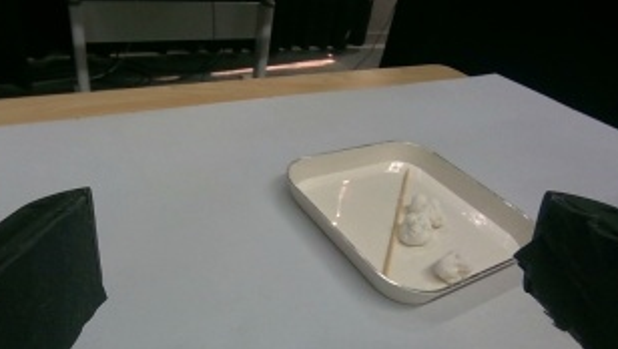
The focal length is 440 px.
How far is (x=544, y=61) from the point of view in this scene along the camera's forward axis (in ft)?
3.52

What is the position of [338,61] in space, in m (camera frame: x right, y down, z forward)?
(0.156, -0.638, 2.500)

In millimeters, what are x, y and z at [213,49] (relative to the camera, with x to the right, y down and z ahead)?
(-502, -655, 2261)

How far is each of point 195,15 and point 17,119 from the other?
4.769 feet

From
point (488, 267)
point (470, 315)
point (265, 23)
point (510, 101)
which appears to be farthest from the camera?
point (265, 23)

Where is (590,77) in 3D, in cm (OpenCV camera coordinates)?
(59.7, -20.7, 98.5)

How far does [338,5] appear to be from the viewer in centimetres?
246.5

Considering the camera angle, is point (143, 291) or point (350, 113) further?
point (350, 113)

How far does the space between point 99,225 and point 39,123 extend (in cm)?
15.4

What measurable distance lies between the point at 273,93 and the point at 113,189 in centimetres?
27.8

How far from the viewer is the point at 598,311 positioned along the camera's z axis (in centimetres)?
7.3

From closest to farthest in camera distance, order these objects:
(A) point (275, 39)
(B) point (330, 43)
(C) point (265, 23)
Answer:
(C) point (265, 23) → (A) point (275, 39) → (B) point (330, 43)

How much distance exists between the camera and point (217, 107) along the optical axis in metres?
0.44

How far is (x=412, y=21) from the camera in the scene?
4.854 ft

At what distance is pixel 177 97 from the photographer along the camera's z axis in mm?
492

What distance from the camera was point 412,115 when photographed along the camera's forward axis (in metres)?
0.51

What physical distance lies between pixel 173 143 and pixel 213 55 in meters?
2.02

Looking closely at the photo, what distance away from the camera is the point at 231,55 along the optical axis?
230.0cm

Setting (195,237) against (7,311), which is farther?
(195,237)

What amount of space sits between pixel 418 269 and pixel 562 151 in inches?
11.73

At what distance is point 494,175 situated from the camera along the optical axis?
0.42 meters

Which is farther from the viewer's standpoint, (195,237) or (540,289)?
(195,237)

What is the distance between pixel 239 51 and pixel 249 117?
1997 mm
